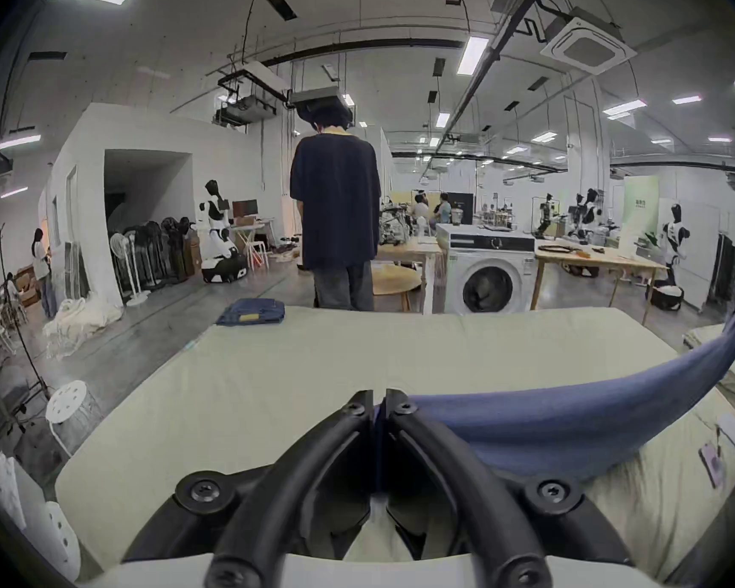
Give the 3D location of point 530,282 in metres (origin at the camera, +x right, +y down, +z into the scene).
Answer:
(1.068, -0.070, 1.362)

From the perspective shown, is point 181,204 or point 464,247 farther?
point 181,204

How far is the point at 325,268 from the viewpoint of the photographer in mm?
1135

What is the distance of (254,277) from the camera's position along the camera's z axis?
353.7 cm

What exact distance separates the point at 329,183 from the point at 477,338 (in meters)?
0.86

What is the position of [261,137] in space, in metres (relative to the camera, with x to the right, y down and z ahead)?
(-2.674, -3.884, 4.880)

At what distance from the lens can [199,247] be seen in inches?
153.29

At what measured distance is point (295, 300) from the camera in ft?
8.96

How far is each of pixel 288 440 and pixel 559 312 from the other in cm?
117.6

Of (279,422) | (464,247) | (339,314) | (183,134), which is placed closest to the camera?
(279,422)

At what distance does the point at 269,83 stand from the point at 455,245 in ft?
14.48

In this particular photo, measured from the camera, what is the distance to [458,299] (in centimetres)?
147.3

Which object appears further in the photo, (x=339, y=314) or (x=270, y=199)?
(x=270, y=199)

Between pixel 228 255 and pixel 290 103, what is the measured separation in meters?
3.55

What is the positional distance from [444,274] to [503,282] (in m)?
0.41

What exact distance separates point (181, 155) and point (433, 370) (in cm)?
531.9

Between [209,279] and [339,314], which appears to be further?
[209,279]

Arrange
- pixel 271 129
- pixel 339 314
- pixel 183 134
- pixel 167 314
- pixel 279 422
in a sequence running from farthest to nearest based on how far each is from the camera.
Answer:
pixel 271 129, pixel 183 134, pixel 167 314, pixel 339 314, pixel 279 422

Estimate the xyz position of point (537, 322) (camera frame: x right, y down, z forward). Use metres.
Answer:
(0.705, 0.125, 0.845)

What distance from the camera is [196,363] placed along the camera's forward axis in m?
0.63

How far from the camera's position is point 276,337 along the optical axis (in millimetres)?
804

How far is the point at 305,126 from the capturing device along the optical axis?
5412 mm

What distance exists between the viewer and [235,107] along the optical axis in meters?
3.62
